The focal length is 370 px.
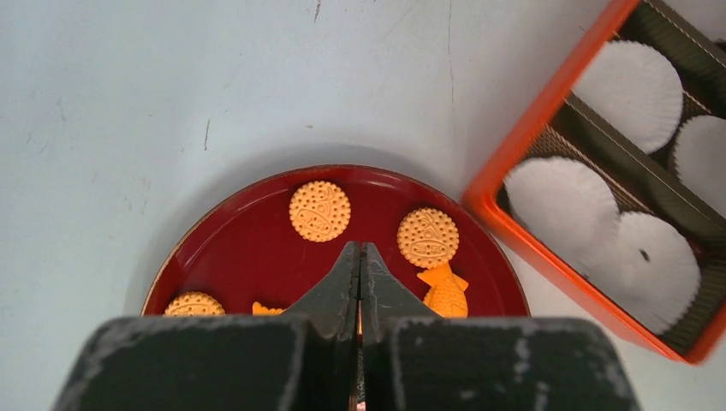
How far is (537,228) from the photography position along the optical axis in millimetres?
307

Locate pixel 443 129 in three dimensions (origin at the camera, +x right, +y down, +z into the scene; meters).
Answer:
(0.067, -0.065, 0.310)

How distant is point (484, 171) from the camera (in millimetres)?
298

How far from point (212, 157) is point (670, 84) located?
0.386m

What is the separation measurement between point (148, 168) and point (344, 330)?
0.956 feet

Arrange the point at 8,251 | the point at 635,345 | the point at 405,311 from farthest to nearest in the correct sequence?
1. the point at 635,345
2. the point at 8,251
3. the point at 405,311

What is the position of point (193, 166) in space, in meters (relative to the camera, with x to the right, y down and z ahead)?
(-0.139, -0.033, 0.297)

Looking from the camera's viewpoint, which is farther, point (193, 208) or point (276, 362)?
point (193, 208)

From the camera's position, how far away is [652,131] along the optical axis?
30.9cm

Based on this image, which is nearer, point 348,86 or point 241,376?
point 241,376

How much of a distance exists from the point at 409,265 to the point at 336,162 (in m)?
0.104

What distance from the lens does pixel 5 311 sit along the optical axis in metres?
0.286

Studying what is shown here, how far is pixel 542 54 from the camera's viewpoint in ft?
1.031

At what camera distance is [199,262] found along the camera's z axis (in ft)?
0.953

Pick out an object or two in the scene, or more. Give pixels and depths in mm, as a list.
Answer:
- plate (226, 245): 293 mm
- box (514, 145): 273 mm

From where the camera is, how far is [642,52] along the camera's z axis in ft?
0.994

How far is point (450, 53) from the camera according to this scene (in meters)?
0.309

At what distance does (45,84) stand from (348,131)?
24.6cm
